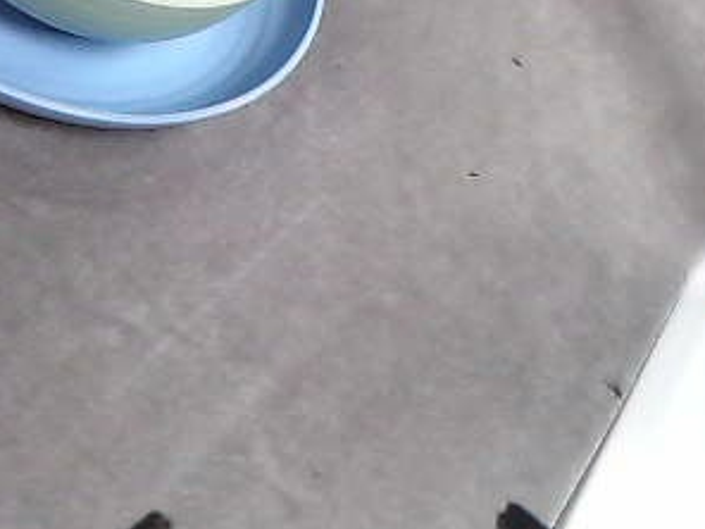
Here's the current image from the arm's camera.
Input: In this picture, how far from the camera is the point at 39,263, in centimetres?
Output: 33.1 cm
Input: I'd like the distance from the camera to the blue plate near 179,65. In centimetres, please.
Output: 39.0 cm
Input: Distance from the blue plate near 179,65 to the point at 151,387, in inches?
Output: 4.9 in
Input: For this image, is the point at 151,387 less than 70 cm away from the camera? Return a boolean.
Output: true
